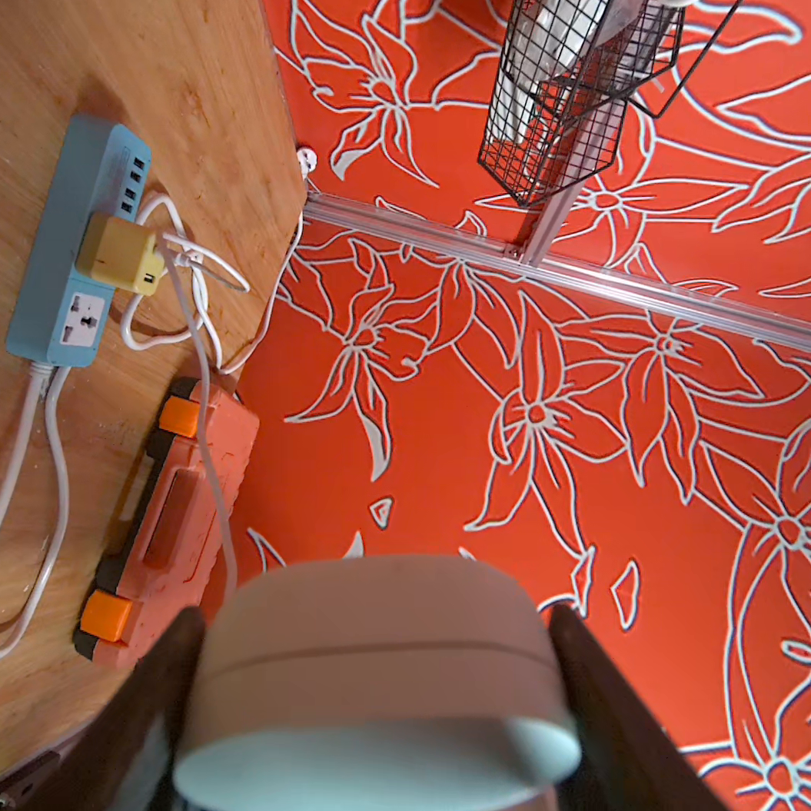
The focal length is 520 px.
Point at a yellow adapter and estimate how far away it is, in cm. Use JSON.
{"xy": [121, 260], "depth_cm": 33.6}
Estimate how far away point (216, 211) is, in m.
0.575
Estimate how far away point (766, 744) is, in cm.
68.9
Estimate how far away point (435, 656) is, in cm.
6.9
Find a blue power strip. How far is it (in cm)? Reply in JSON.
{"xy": [60, 314], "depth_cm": 33.9}
